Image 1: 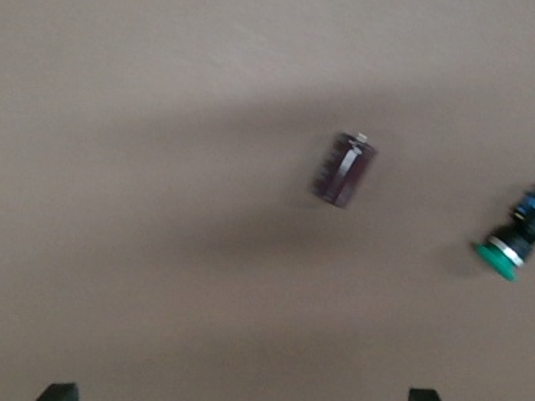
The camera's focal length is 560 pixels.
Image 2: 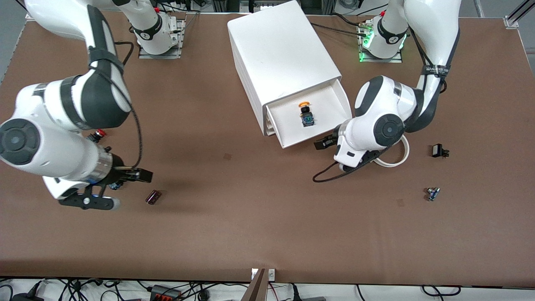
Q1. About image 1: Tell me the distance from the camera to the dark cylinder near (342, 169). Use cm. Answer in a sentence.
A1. The dark cylinder near (342, 169) sits 41.3cm from the camera.

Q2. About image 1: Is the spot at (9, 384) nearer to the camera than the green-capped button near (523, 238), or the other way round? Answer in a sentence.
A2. Of the green-capped button near (523, 238) and the spot at (9, 384), the camera is closer to the green-capped button near (523, 238).

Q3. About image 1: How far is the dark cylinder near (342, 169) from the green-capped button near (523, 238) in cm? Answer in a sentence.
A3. The dark cylinder near (342, 169) and the green-capped button near (523, 238) sit about 15.0cm from each other.

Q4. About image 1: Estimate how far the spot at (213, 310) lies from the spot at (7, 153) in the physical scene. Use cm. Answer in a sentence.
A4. A straight line from the spot at (7, 153) to the spot at (213, 310) would be 20.5cm long.

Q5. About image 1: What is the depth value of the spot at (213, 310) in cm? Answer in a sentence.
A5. The camera is separated from the spot at (213, 310) by 46.6cm.

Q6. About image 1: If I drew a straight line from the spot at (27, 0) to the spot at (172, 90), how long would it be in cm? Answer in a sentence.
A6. The actual distance between the spot at (27, 0) and the spot at (172, 90) is close to 12.4cm.

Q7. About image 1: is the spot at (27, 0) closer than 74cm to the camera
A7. Yes.

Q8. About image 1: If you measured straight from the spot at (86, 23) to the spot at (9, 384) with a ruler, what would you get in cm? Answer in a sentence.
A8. Measured point to point, the spot at (86, 23) and the spot at (9, 384) are 31.1cm apart.

